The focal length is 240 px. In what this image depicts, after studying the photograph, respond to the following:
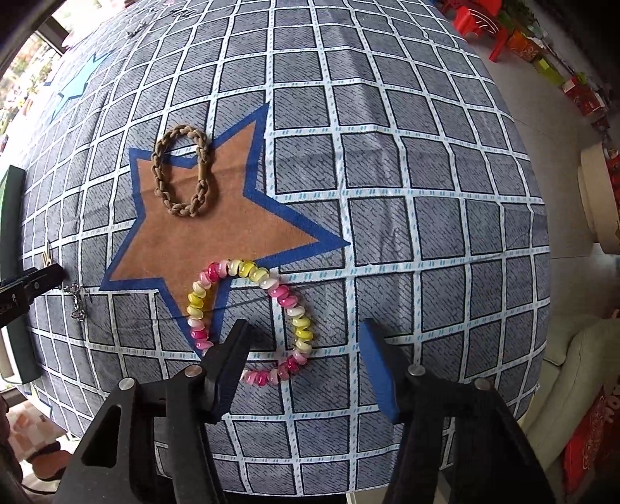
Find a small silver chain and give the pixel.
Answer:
[78,300]

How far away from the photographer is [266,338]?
12.5 cm

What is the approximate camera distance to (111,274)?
0.13 metres

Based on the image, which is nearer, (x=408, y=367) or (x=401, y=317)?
(x=408, y=367)

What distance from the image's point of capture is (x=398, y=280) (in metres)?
0.12

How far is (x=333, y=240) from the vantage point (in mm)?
126

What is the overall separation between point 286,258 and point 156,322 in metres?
0.09

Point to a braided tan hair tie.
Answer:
(181, 174)

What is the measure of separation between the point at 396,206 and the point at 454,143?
0.07m

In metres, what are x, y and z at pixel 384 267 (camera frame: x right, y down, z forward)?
(0.044, 0.002, 0.124)

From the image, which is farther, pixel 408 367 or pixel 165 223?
pixel 165 223

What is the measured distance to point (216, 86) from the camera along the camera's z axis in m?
0.13

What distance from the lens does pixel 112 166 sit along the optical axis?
12.8cm

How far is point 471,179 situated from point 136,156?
0.24 metres

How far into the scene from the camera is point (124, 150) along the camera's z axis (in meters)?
0.13

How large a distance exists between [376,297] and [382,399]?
60 mm

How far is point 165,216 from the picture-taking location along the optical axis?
12.7 centimetres

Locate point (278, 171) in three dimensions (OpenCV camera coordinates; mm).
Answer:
(-14, -52, 127)

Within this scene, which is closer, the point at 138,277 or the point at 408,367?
the point at 408,367
